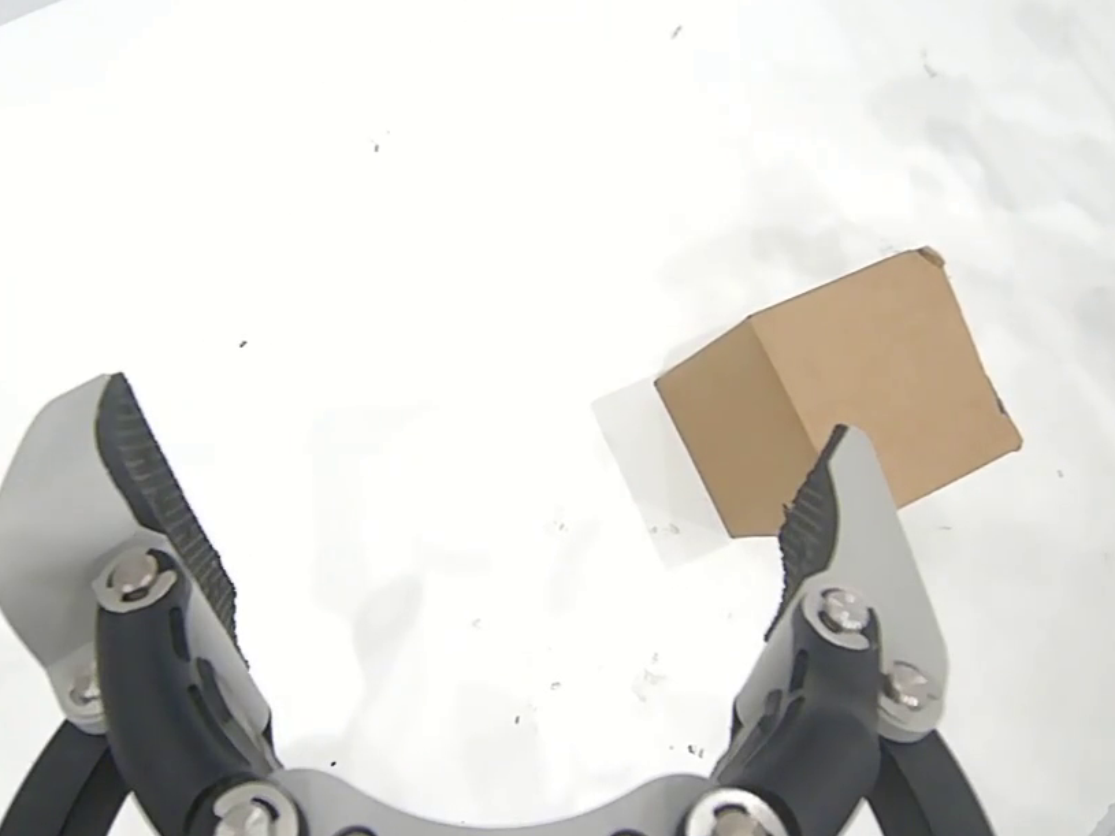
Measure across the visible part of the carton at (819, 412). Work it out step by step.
Actual size ≈ 11.0 cm
Opposite edges: (697, 467), (973, 345)
Apparent size = sqrt((973 - 697)^2 + (467 - 345)^2) = 302 px
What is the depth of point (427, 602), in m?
0.263
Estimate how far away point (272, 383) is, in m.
0.271
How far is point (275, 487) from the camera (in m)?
0.262
